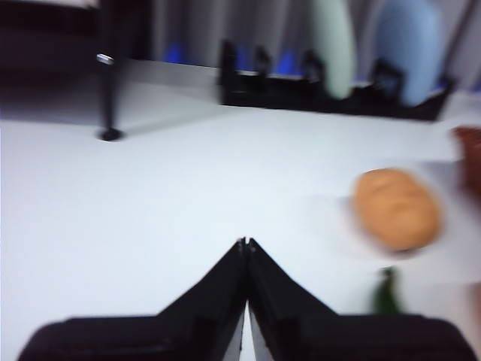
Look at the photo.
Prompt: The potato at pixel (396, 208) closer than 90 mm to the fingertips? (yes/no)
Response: No

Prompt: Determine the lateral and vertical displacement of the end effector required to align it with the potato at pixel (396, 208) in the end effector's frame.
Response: Right by 122 mm and down by 47 mm

